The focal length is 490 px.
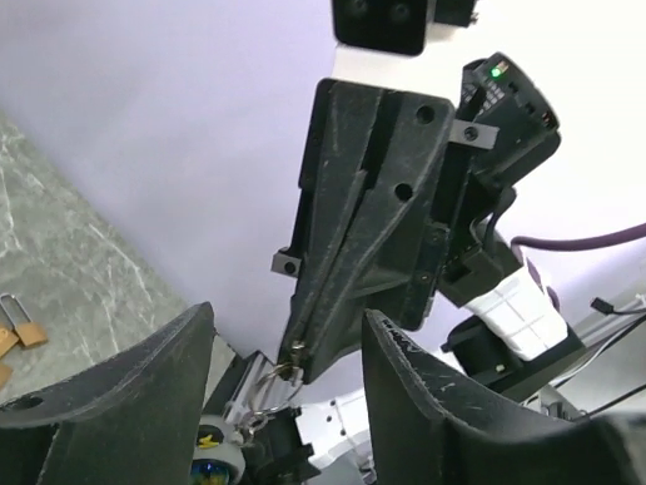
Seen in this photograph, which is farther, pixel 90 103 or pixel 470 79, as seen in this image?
pixel 90 103

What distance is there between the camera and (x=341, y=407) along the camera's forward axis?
1.792 feet

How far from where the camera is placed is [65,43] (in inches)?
29.59

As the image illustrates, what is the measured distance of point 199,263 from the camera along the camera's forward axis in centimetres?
83.4

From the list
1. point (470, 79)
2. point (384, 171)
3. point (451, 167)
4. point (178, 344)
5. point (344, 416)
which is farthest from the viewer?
point (344, 416)

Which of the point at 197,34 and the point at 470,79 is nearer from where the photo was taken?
the point at 470,79

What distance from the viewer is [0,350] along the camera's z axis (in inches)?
19.09

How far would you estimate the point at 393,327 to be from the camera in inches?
4.91

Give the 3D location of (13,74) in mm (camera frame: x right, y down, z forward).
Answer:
(-500, -271, 776)

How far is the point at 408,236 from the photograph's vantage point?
0.209 meters

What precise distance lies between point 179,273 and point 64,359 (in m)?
0.299

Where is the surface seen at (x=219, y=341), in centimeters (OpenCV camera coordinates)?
(-17.3, 16.6, 81.1)

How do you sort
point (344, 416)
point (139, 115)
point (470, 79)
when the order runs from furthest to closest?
point (139, 115), point (344, 416), point (470, 79)

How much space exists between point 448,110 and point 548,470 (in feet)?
0.561

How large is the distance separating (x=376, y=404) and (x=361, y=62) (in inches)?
6.26

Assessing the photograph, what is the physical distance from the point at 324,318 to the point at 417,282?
0.070 meters

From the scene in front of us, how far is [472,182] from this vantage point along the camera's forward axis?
0.307 meters

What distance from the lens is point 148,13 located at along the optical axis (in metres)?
0.725

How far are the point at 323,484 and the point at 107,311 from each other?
0.435 meters

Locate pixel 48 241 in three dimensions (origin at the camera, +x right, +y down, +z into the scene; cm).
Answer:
(-37.5, -0.2, 65.2)

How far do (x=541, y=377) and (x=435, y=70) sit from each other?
0.363 metres

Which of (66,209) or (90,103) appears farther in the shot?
(90,103)

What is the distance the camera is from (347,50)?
0.730 ft
